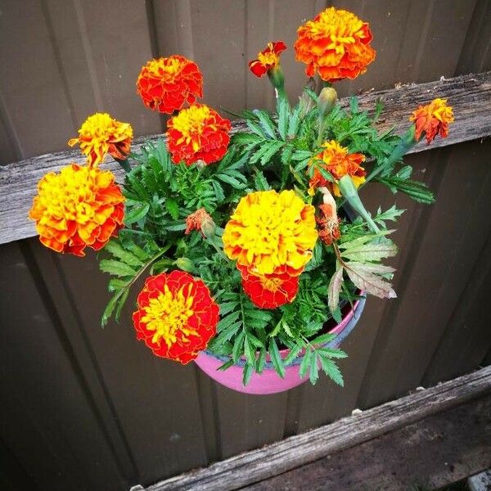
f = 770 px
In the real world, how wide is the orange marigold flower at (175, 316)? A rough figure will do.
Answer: My estimate is 0.05 m.
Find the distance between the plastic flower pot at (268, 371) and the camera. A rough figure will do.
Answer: Somewhere near 0.55 m.
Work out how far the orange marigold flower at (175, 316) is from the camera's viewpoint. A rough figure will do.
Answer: 0.45 m.
